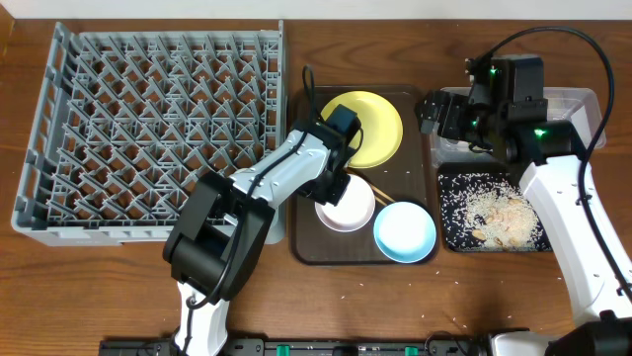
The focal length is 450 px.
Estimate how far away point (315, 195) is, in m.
0.826
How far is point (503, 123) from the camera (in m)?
0.594
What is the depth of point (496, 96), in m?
0.588
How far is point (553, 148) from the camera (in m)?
0.508
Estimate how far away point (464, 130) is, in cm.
66.9
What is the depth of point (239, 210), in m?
0.520
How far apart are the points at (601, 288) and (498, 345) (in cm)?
27.6
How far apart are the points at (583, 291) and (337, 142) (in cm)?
35.6
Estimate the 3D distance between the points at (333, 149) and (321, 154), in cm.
3.7
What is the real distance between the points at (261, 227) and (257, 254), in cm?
6.0
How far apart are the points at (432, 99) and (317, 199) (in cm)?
28.6
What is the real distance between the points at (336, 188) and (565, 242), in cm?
42.6
